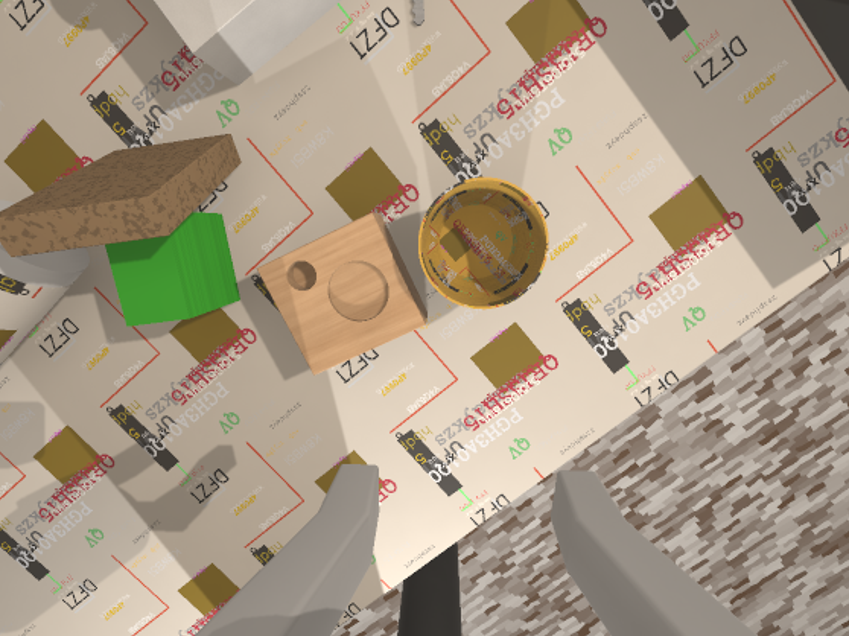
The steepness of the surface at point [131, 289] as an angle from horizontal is 0 degrees.
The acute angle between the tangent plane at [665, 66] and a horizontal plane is 0 degrees.
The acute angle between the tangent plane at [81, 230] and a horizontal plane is 25 degrees.
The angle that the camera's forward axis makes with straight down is 12 degrees.
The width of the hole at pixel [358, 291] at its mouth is 41 millimetres.
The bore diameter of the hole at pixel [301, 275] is 20 millimetres.
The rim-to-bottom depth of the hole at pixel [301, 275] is 14 millimetres.
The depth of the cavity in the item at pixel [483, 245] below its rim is 58 millimetres.
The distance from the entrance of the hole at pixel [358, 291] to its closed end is 4 millimetres.
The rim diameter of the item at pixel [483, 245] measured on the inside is 75 millimetres.
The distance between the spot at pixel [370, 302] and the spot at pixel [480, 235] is 93 millimetres.
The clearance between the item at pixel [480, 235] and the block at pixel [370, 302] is 17 millimetres.
